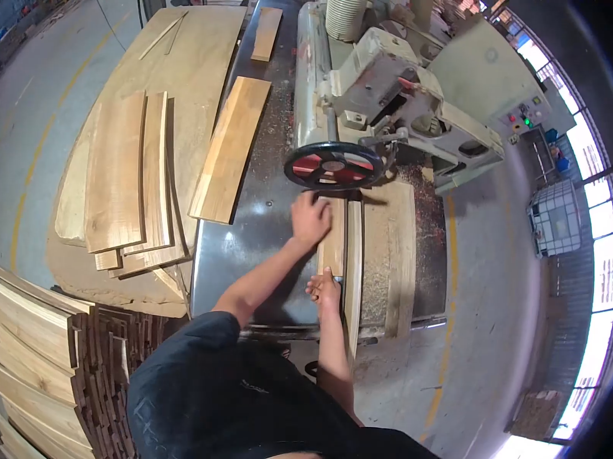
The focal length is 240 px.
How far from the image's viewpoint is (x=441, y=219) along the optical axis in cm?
84.4

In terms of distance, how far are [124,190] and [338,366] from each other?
0.69 metres

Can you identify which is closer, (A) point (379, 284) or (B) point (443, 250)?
(A) point (379, 284)

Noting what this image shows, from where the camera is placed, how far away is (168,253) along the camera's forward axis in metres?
0.53

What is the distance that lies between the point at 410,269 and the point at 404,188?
28.1 centimetres

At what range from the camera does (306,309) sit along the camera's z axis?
623 mm

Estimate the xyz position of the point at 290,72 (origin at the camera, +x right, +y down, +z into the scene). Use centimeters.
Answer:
(-4.8, -60.8, 76.6)

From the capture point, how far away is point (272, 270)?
0.48 metres

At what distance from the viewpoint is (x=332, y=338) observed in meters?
0.50

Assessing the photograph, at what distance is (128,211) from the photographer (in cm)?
47.4

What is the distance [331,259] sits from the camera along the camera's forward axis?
648 mm

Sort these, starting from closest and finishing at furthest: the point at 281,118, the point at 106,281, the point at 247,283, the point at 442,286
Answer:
the point at 247,283 < the point at 106,281 < the point at 281,118 < the point at 442,286

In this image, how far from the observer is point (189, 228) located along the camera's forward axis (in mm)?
584

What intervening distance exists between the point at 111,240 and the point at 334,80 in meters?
0.70

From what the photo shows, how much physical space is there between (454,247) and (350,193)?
201.5 cm

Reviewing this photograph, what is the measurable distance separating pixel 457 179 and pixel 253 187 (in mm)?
919

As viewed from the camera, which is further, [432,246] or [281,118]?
[432,246]

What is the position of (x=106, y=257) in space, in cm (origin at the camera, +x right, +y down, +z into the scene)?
(-51.5, 7.3, 44.5)

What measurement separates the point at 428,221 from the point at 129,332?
3.807ft

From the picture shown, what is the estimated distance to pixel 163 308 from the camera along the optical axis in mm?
546

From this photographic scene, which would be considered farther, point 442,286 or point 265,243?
point 442,286

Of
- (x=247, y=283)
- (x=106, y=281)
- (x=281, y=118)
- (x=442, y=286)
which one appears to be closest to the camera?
(x=247, y=283)

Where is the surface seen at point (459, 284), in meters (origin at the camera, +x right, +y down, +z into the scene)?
(1.661, 0.574, 2.091)
